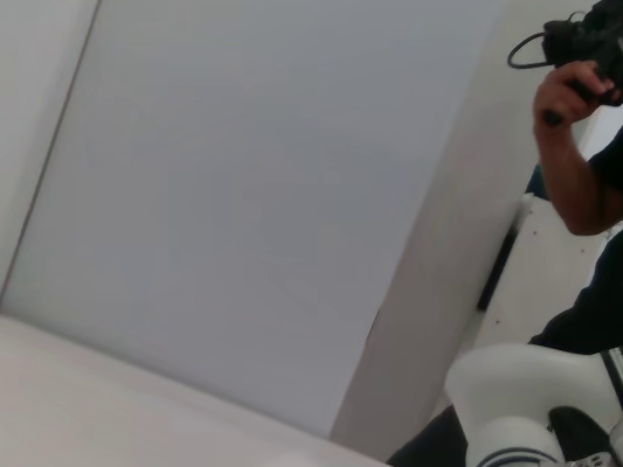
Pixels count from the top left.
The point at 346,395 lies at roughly 0.783 m from the camera.
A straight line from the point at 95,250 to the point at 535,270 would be 1.086 m long.
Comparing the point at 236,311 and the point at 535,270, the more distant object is the point at 535,270.
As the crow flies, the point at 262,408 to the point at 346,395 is 0.094 m.
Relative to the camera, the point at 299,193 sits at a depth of 0.754 m.
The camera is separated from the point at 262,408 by 0.787 m.
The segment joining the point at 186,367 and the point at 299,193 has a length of 0.231 m.
